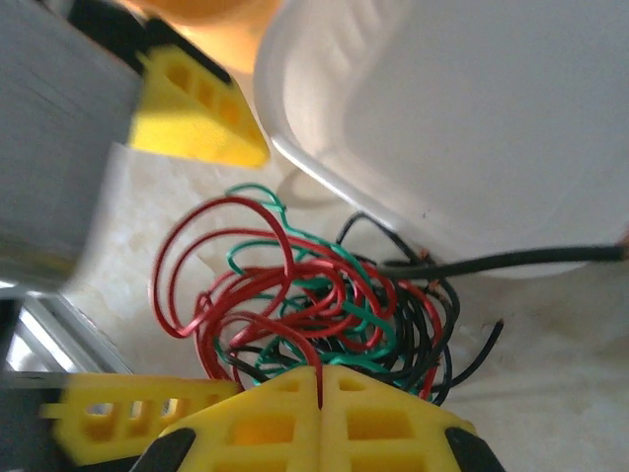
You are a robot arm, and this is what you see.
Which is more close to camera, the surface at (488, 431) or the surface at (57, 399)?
The surface at (57, 399).
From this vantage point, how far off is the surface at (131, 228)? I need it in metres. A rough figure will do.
About 0.26 m.
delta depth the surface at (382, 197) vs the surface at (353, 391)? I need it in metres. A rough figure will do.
About 0.14 m.
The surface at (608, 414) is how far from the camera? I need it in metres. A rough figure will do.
About 0.17 m.
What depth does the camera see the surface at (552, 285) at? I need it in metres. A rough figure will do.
About 0.18 m.
